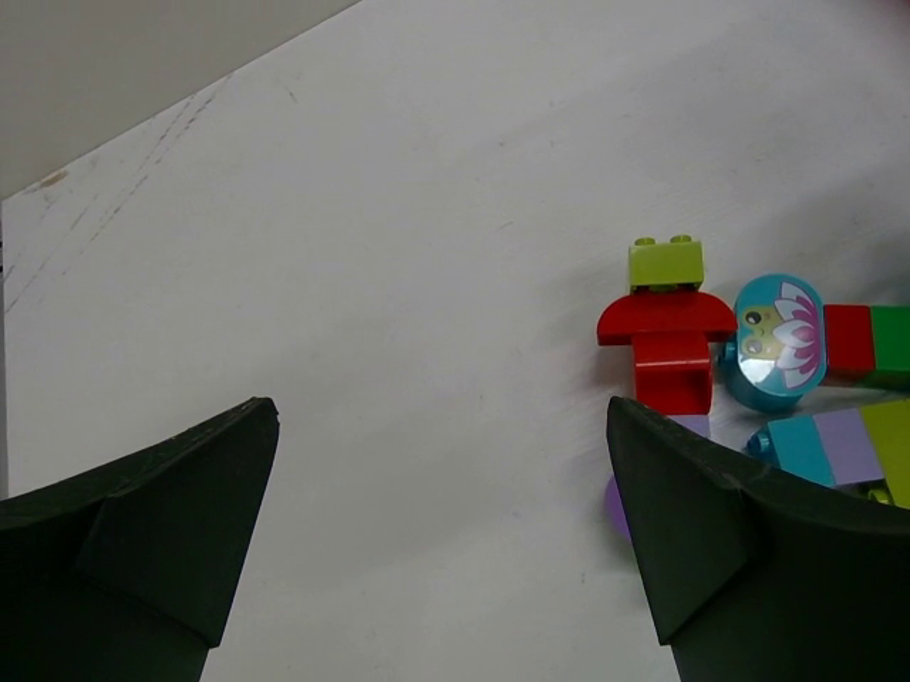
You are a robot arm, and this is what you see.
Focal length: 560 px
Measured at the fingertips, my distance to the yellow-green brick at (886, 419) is 21 cm.
